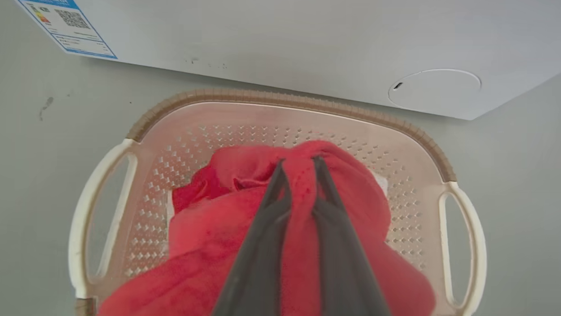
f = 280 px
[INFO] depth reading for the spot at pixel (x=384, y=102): 409 mm
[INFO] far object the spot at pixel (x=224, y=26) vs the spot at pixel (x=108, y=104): The spot at pixel (x=108, y=104)
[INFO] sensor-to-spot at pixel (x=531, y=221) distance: 396 mm
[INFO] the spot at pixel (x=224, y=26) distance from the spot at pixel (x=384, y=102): 250 mm
